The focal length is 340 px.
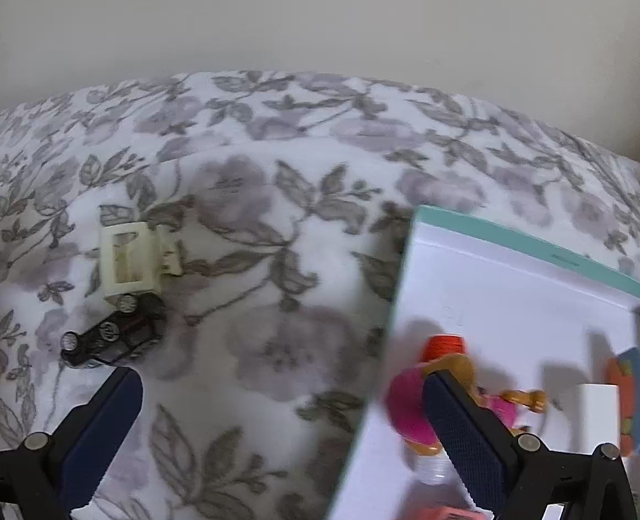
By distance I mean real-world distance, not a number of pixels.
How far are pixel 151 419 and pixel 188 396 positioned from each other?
2.7 centimetres

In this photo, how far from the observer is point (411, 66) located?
313mm

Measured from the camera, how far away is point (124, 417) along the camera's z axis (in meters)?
0.083

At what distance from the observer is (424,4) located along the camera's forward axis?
0.255 m

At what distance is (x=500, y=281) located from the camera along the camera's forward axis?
0.649 ft

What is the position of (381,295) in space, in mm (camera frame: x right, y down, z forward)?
(37, 21, 199)

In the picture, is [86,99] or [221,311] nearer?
[221,311]

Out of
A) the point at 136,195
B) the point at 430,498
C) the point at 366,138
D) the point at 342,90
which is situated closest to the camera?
the point at 430,498

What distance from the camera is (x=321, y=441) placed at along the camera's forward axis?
0.157 meters

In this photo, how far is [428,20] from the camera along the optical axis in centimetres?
26.8

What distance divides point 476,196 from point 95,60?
1.690ft

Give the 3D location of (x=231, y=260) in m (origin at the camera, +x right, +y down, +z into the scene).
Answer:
(-0.056, 0.000, 0.212)

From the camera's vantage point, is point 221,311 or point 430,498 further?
point 221,311

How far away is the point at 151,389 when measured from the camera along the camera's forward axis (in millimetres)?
168

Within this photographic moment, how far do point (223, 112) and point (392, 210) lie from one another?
191 millimetres

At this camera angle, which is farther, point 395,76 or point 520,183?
point 395,76

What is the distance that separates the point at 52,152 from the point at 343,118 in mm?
334

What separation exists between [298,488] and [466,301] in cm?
14.2

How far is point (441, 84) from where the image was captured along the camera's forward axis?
31.9 cm

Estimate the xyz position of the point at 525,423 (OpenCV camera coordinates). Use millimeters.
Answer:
(122, 91, 153)

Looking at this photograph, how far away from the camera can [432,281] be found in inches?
7.84

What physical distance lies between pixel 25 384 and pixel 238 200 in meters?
0.212

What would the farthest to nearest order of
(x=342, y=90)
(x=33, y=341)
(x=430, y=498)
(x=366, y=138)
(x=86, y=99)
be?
(x=86, y=99), (x=342, y=90), (x=366, y=138), (x=33, y=341), (x=430, y=498)
